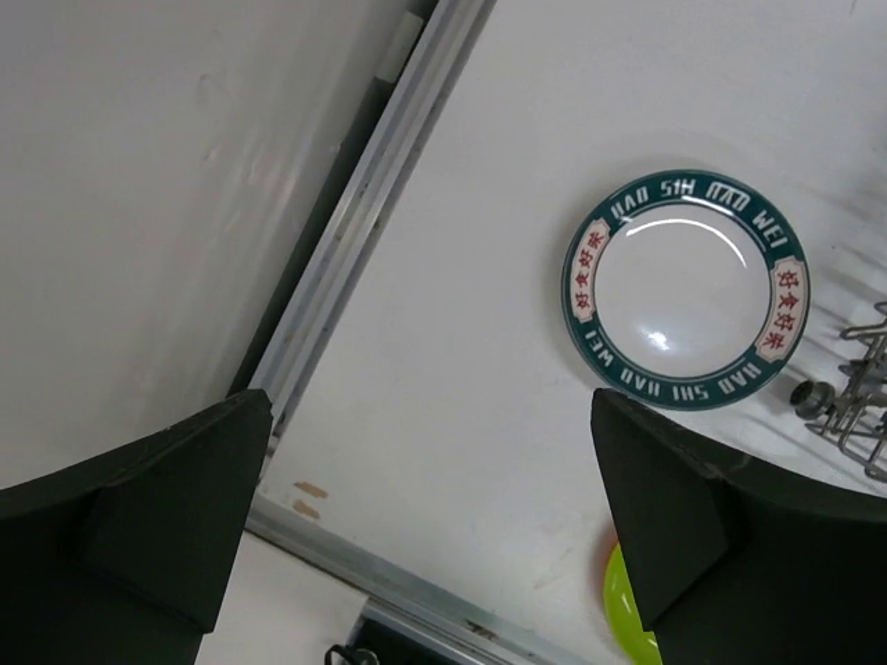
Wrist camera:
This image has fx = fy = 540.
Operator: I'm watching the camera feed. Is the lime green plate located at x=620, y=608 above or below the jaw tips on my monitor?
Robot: below
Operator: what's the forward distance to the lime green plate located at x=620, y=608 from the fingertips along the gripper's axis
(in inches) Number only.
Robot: 1.1
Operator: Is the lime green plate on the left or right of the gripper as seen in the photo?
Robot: right
